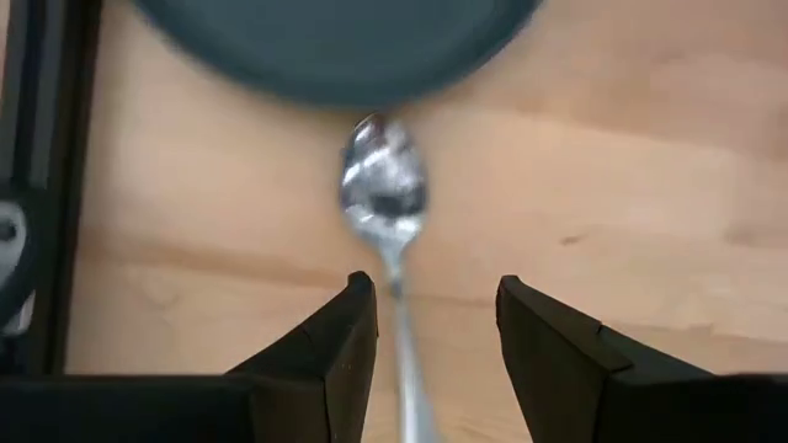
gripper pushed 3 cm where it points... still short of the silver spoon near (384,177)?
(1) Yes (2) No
(1)
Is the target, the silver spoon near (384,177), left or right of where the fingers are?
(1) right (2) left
(2)
